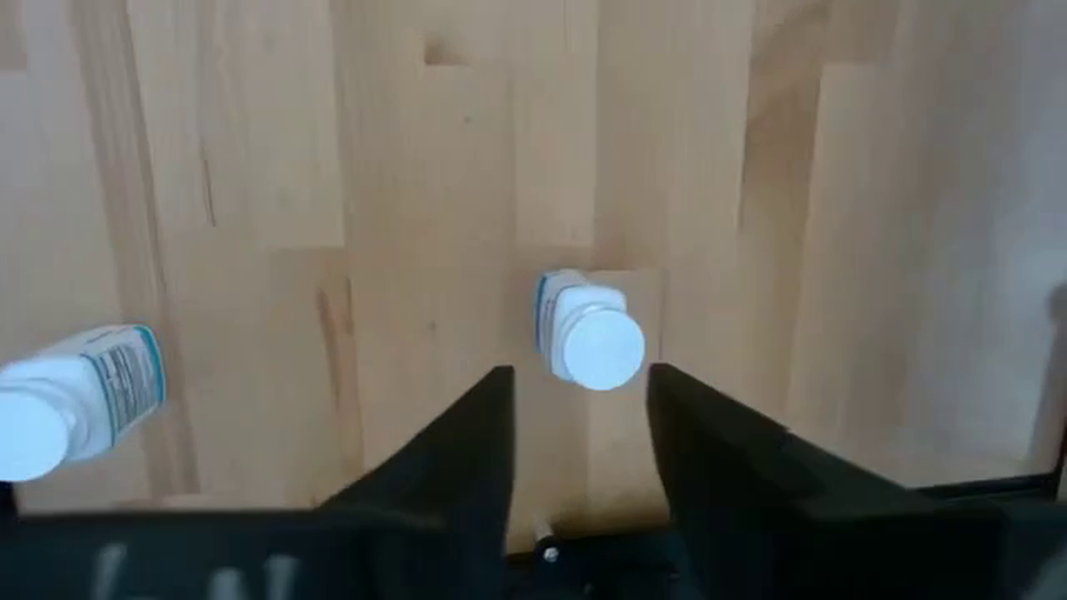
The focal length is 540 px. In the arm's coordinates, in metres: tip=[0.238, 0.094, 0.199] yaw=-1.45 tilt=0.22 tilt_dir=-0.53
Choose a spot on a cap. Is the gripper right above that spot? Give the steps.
Cap: pixel (602, 339)
Where the gripper would land: (503, 264)
Error right in the picture ~ 0.038 m
Error up in the picture ~ -0.025 m
Picture right, in the arm's axes = (cos(yaw), sin(yaw)) = (cos(-1.45), sin(-1.45)) = (0.121, -0.993)
Picture up, in the arm's axes = (-sin(yaw), cos(yaw)) = (0.993, 0.121)
Move = error right * picture right + error up * picture up = 0.038 * (0.121, -0.993) + (-0.025) * (0.993, 0.121) = (-0.020, -0.041) m
Target = tip + move = (0.238, 0.094) + (-0.020, -0.041) = (0.218, 0.053) m
Distance to move = sqrt((-0.020)**2 + (-0.041)**2) = 0.046 m
Lined up (within 0.02 m)? 0.046 >= 0.02, so no
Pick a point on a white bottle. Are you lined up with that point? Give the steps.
White bottle: pixel (84, 390)
Where the gripper would land: (503, 264)
Error right in the picture ~ -0.192 m
Error up in the picture ~ -0.047 m
Picture right, in the arm's axes = (cos(yaw), sin(yaw)) = (cos(-1.45), sin(-1.45)) = (0.121, -0.993)
Picture up, in the arm's axes = (-sin(yaw), cos(yaw)) = (0.993, 0.121)
Move = error right * picture right + error up * picture up = -0.192 * (0.121, -0.993) + (-0.047) * (0.993, 0.121) = (-0.070, 0.185) m
Target = tip + move = (0.238, 0.094) + (-0.070, 0.185) = (0.168, 0.279) m
Distance to move = sqrt((-0.070)**2 + 0.185**2) = 0.198 m
Lined up (within 0.02 m)? 0.198 >= 0.02, so no
